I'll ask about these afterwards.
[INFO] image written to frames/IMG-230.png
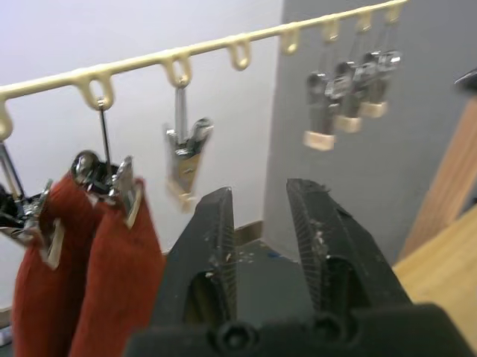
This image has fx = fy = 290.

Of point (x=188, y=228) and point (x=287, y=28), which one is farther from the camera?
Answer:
Point (x=287, y=28)
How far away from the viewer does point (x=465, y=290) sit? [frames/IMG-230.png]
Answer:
320 millimeters
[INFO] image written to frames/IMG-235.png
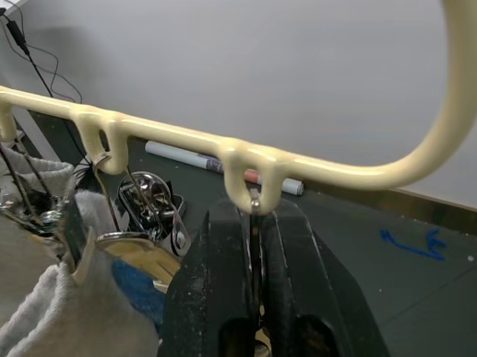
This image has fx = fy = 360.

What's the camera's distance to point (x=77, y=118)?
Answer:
85 millimeters
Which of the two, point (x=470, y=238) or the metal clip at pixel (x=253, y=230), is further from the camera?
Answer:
Point (x=470, y=238)
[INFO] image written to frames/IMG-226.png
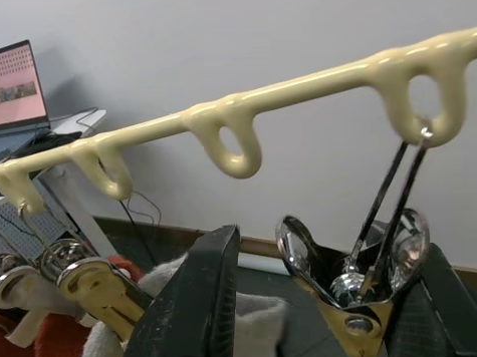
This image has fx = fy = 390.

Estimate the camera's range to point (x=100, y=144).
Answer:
94 millimeters
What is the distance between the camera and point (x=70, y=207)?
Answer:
1052 millimeters
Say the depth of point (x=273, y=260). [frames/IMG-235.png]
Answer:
74 millimeters
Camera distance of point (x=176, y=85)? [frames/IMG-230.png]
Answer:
145 millimeters
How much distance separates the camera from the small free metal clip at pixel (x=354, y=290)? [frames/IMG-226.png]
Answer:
75 millimeters
